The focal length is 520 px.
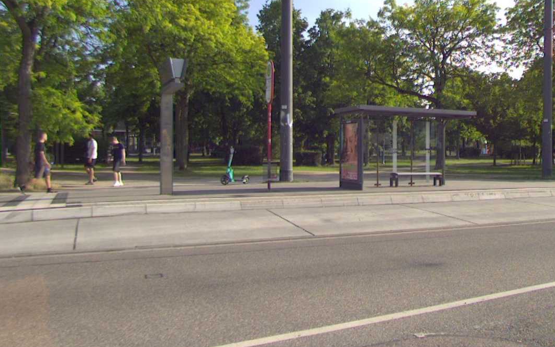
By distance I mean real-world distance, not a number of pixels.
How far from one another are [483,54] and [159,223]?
25.7 metres

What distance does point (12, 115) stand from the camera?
18366 millimetres

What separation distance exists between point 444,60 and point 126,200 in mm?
21381

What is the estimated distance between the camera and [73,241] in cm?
862

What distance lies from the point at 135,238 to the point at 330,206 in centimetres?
501

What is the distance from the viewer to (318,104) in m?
47.6

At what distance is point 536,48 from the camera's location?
99.8 feet

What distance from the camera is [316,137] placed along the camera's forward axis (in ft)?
193

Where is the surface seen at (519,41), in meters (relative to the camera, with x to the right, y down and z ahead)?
(15.87, -8.33, 31.96)

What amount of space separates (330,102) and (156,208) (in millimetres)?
30912

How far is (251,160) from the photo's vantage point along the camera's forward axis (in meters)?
44.0

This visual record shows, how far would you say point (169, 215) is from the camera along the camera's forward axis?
10.9 metres

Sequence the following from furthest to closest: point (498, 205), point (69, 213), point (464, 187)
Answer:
point (464, 187), point (498, 205), point (69, 213)

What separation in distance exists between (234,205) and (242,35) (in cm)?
1898

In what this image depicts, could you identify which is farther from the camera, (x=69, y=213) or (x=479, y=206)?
(x=479, y=206)

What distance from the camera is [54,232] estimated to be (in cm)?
936

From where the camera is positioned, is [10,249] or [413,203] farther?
[413,203]

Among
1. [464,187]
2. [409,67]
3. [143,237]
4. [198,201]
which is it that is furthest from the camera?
[409,67]

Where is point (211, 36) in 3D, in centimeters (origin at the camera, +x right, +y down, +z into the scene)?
(-316, -644, 2575)

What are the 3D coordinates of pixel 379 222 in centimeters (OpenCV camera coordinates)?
(205, 94, 1022)

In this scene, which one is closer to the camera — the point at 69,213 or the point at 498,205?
the point at 69,213

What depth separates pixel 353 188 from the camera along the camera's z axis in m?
15.3

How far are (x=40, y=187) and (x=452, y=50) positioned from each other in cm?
2639
